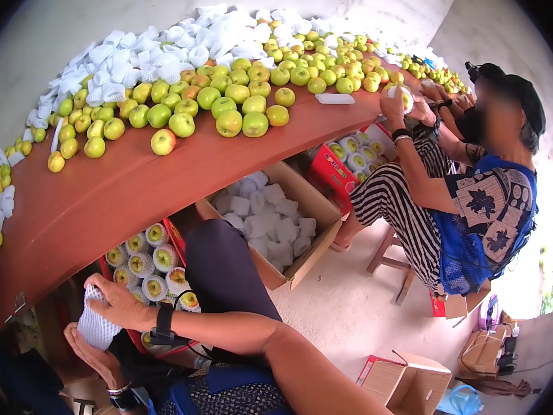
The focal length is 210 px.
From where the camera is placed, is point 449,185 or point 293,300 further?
point 293,300

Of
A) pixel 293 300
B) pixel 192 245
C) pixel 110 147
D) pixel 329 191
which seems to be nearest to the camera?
pixel 192 245

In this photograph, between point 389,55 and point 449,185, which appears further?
point 389,55

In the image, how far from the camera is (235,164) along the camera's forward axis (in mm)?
490

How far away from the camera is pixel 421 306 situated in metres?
0.845

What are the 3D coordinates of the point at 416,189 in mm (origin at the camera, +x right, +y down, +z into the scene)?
(366, -50, 466)

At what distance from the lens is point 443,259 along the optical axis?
1.538ft

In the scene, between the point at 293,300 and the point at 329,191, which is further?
the point at 329,191

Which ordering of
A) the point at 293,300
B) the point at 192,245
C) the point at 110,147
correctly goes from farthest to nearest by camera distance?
the point at 293,300
the point at 110,147
the point at 192,245

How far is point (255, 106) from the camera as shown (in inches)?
19.81

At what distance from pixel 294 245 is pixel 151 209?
1.716 feet

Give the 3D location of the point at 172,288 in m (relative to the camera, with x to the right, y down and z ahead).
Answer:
(-0.293, 0.227, 0.520)

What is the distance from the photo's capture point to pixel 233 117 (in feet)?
1.499

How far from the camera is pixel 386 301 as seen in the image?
0.833 m

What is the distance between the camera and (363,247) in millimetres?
894

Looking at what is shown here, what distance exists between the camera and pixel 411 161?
18.47 inches

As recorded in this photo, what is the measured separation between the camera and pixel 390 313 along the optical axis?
816mm

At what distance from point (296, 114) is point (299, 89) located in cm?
12.5

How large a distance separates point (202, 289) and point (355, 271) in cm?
70.5

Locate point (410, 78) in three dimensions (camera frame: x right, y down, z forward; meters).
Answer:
(0.908, -0.880, 1.028)

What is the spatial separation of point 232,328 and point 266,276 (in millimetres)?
331

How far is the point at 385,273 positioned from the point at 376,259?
0.090 m

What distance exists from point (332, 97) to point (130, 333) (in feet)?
3.087
